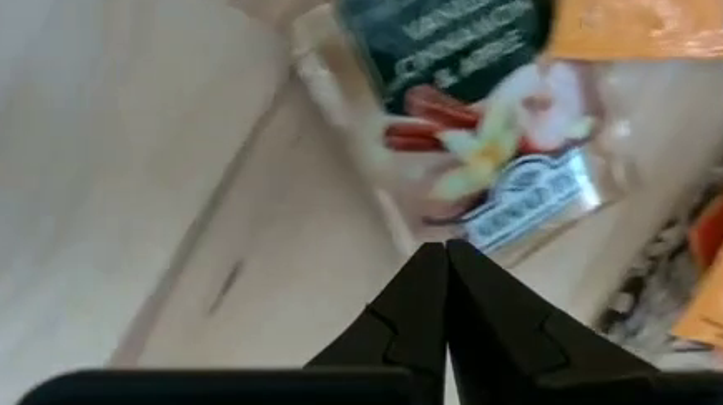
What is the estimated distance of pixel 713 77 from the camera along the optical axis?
13.0 cm

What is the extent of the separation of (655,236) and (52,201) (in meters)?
0.146

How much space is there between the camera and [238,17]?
0.311 feet

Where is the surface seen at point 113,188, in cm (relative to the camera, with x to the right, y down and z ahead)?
(-4.5, -0.3, 10.1)

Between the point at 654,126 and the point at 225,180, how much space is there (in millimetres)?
105

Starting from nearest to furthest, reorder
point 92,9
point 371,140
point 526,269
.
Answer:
point 92,9
point 371,140
point 526,269

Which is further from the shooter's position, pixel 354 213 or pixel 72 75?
pixel 354 213

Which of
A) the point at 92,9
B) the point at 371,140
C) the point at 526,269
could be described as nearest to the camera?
the point at 92,9

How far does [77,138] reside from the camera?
9.6 centimetres

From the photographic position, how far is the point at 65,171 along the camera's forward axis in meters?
0.097

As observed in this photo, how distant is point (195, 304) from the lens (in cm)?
11.5

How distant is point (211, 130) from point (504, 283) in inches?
2.33

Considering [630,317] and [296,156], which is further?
[630,317]

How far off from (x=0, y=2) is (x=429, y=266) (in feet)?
0.261

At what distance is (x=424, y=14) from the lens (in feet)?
0.330

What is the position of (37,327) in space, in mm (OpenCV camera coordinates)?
(-62, 24, 108)

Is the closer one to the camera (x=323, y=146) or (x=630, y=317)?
(x=323, y=146)

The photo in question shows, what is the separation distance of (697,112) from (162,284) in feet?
0.444

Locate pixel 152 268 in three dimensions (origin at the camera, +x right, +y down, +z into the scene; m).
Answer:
(-0.041, 0.013, 0.109)

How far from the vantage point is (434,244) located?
104 mm

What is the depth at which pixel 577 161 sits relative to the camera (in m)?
0.123

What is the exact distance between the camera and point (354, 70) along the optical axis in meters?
0.102

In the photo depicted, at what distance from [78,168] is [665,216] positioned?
14.3cm
